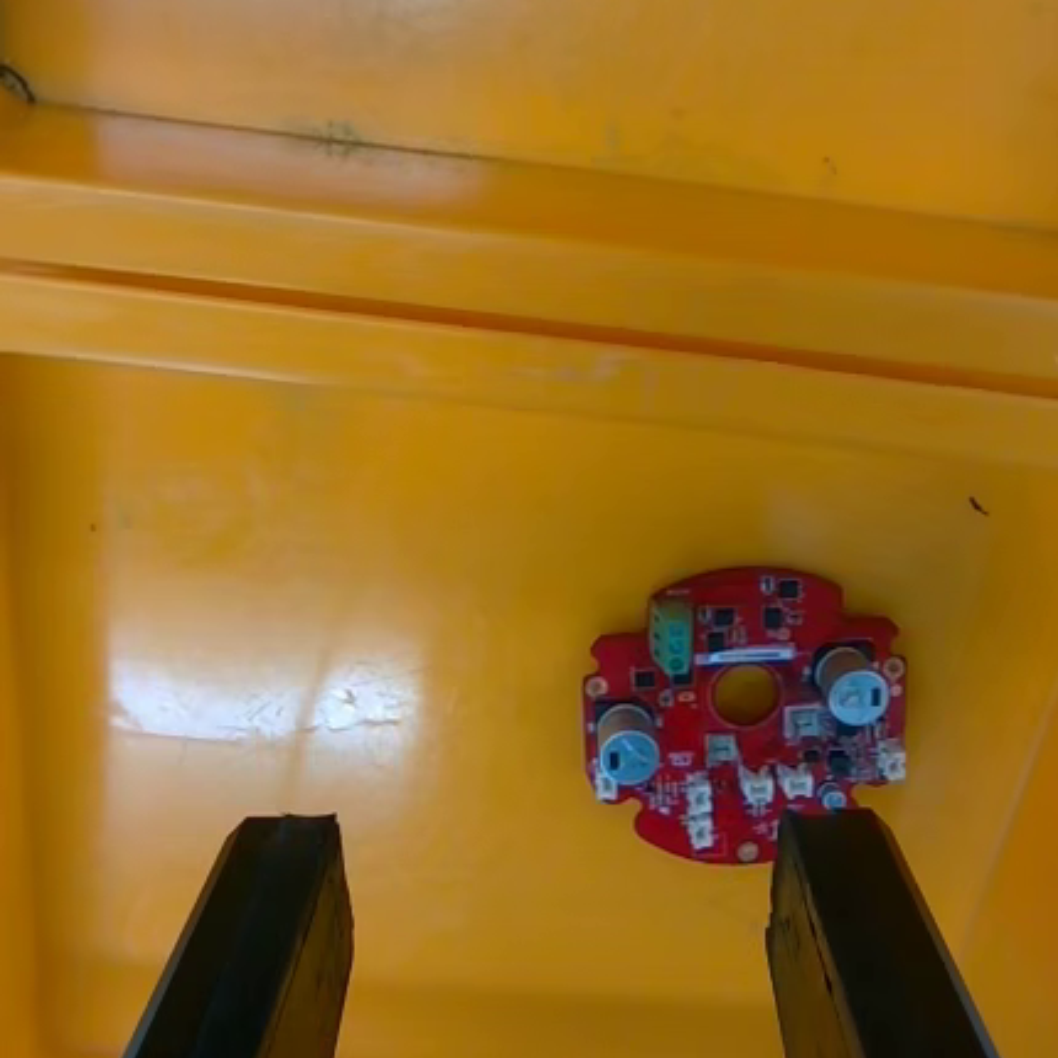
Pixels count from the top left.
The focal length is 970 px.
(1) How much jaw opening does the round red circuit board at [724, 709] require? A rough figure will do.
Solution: Looks like 0.09m.
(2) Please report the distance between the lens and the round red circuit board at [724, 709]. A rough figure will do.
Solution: I'd estimate 0.28m.
